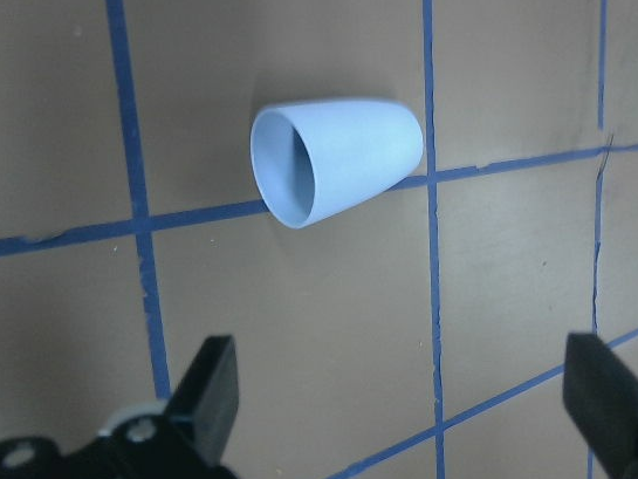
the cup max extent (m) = 0.129
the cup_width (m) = 0.075
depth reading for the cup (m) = 0.340
